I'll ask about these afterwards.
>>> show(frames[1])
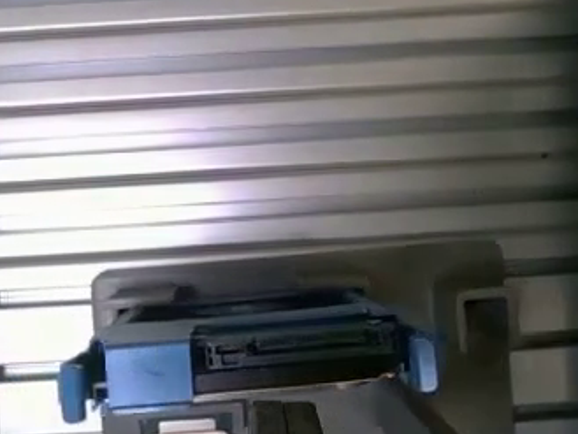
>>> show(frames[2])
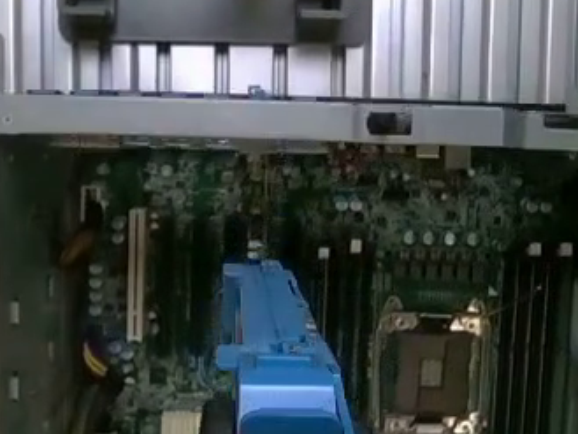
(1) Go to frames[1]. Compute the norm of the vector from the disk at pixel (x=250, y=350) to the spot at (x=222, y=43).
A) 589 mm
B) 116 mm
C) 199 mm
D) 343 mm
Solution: C
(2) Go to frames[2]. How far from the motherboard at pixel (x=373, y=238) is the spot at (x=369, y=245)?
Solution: 6 mm.
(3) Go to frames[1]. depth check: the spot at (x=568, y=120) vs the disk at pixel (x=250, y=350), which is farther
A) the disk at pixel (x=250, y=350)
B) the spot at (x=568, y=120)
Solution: B
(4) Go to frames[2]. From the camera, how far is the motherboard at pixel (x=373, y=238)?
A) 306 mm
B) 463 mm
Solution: B
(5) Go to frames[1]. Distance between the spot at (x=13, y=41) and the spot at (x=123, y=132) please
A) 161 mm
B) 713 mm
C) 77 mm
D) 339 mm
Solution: C
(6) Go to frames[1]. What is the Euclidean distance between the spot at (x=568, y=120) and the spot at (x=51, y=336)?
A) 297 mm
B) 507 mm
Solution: A
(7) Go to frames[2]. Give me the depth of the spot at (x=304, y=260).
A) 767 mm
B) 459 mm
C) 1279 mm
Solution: B
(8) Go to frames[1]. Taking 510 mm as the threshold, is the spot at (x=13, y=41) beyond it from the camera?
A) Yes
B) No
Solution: B
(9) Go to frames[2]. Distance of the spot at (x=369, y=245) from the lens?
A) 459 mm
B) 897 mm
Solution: A
